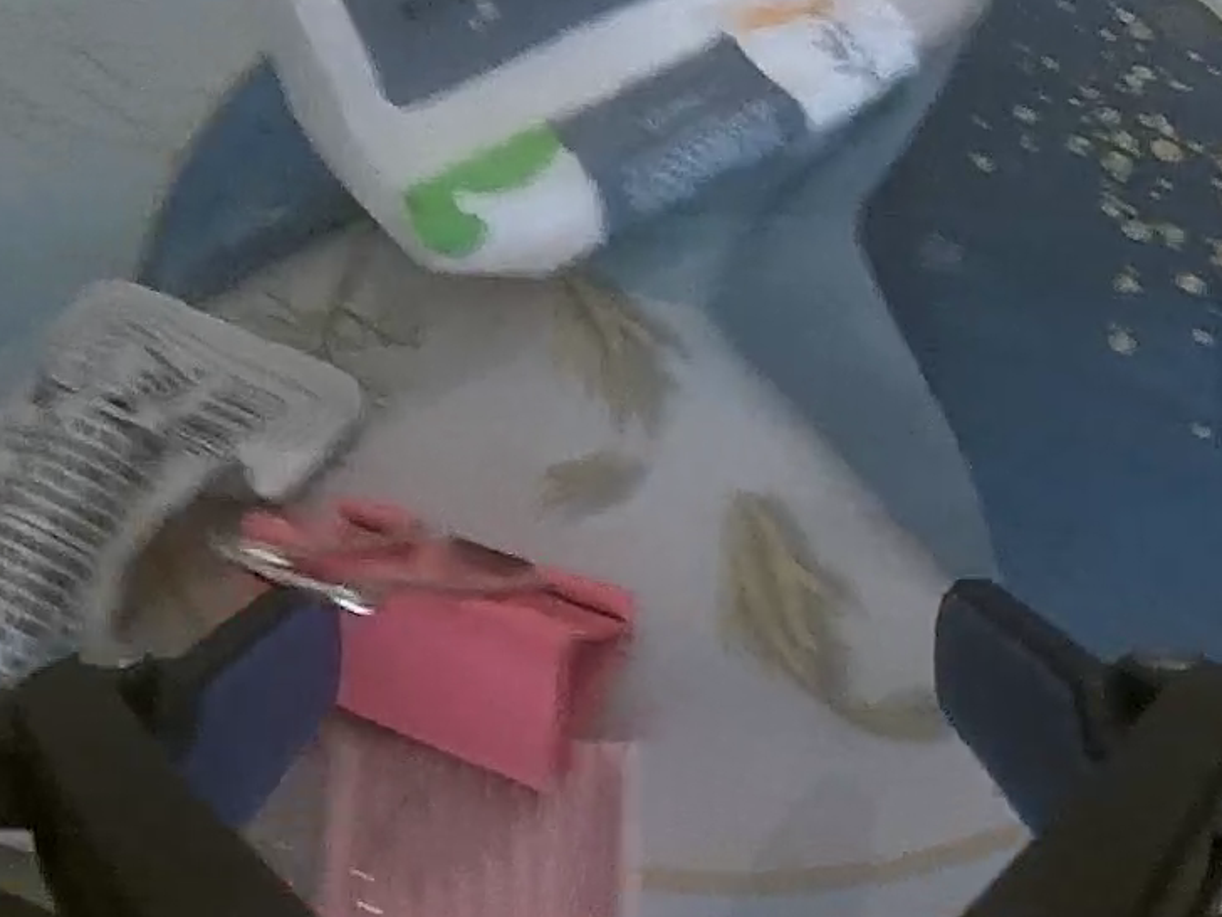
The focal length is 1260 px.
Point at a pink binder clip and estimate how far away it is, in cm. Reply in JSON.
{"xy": [487, 655], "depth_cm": 15.8}
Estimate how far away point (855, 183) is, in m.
0.238
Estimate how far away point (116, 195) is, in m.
0.257
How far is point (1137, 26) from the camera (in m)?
0.260
